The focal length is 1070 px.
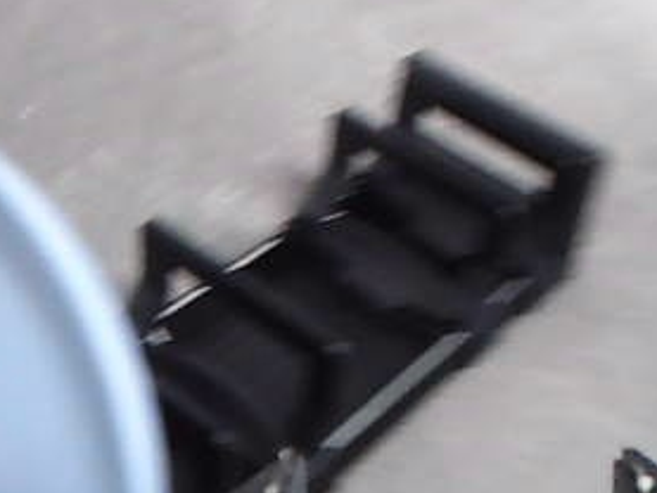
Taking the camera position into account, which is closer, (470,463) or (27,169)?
(470,463)

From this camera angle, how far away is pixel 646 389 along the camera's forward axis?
1.599ft

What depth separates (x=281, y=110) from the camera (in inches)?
25.09

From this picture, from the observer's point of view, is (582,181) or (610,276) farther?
(610,276)

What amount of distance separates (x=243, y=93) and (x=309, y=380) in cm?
27.8

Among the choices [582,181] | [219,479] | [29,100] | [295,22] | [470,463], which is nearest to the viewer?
[219,479]

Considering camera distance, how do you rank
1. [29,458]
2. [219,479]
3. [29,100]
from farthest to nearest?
[29,100] → [219,479] → [29,458]

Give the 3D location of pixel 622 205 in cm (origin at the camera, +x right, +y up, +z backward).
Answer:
(16.4, 2.4, -59.0)

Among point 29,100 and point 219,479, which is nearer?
point 219,479

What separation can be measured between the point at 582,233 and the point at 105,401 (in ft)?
0.965

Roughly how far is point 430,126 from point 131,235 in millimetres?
167

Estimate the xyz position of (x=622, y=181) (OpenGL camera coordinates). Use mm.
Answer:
(169, 38, -605)

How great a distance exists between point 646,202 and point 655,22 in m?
0.208

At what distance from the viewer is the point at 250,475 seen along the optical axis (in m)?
0.403

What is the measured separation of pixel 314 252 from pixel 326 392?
12.5cm

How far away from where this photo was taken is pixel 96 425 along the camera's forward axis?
1.002 ft

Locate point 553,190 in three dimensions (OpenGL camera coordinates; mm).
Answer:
(106, 27, -500)

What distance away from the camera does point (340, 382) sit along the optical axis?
1.322 ft

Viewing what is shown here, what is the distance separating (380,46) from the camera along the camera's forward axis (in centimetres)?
69.6

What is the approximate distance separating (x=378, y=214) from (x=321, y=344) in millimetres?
151

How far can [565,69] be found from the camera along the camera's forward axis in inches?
27.21

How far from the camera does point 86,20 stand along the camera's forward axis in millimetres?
694

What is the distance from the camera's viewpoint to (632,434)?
466 mm
